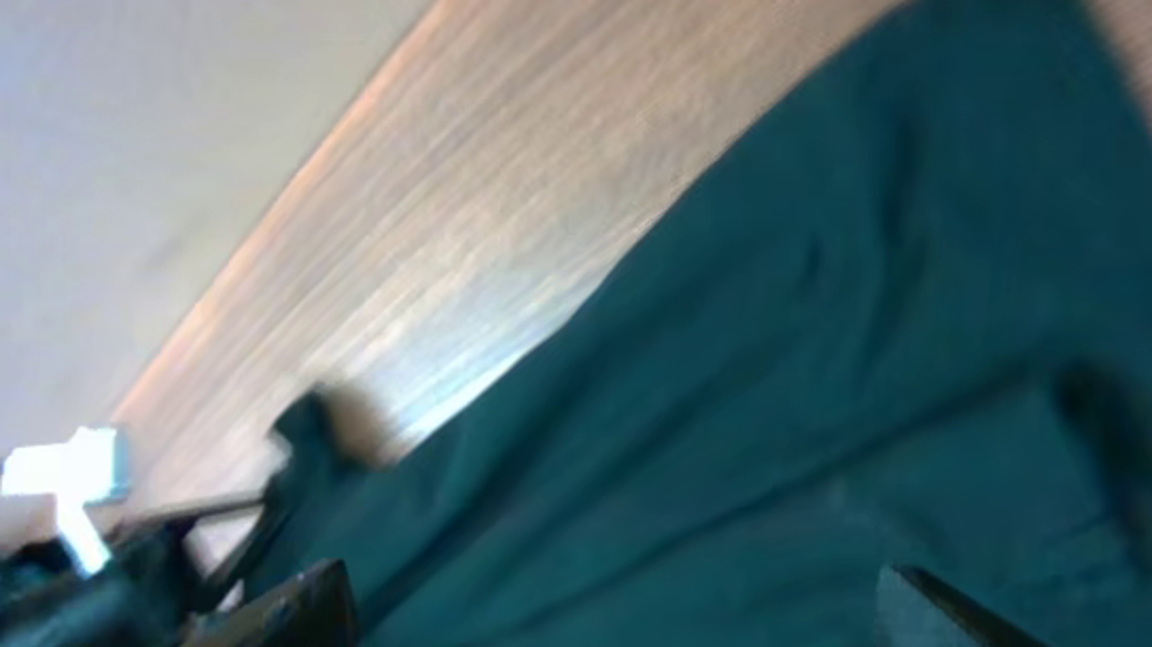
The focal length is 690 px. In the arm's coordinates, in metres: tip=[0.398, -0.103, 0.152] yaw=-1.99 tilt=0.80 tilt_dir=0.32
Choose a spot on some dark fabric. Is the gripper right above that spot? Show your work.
Dark fabric: at (898, 365)
Spot straight below the gripper: (912, 503)
Error right in the picture ≈ -0.002 m
Error up in the picture ≈ 0.046 m
Picture right, in the arm's axes = (cos(yaw), sin(yaw)) = (cos(-1.99), sin(-1.99)) = (-0.407, -0.913)
Picture up, in the arm's axes = (-sin(yaw), cos(yaw)) = (0.913, -0.407)
Move = error right × picture right + error up × picture up = -0.002 × (-0.407, -0.913) + 0.046 × (0.913, -0.407) = (0.043, -0.017) m
Goal = tip + move = (0.398, -0.103) + (0.043, -0.017) = (0.441, -0.120) m
Distance to move = √(0.043² + (-0.017)²) = 0.046 m
Lined up (within 0.02 m)? 0.046 ≥ 0.02, so no
